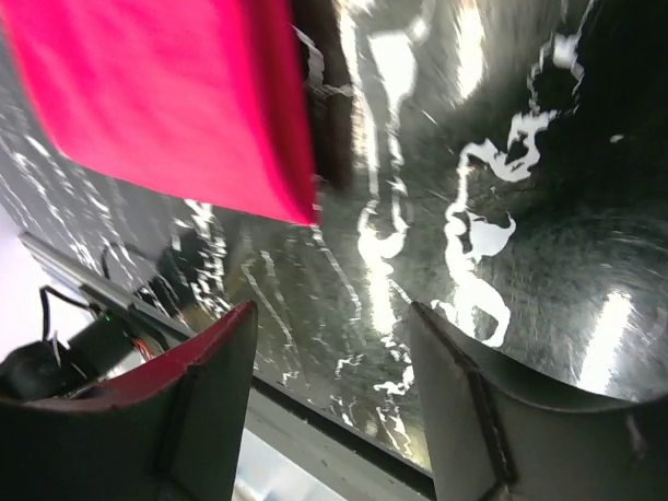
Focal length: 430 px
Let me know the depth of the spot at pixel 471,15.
I'd say 10.5 cm.

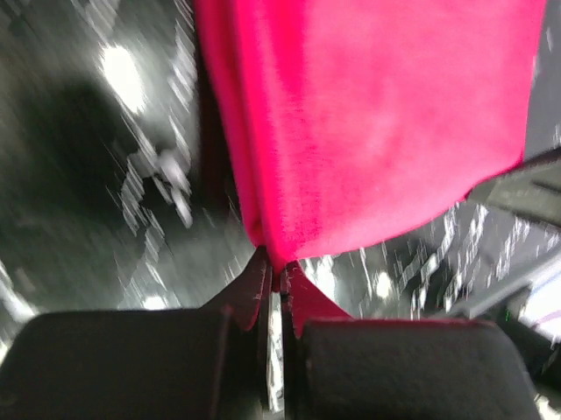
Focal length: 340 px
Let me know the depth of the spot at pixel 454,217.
I'd say 28.0 cm.

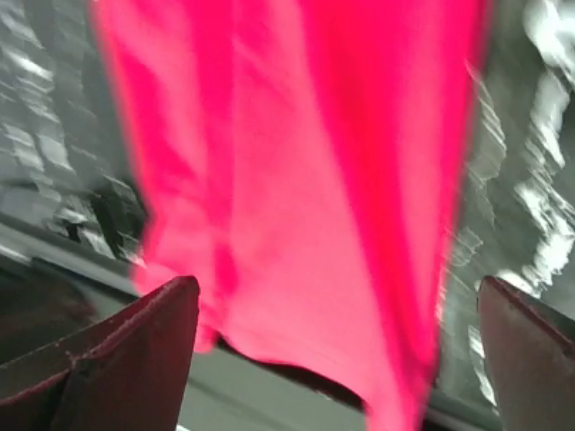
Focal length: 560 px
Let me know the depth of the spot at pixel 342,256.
I'd say 25.0 cm.

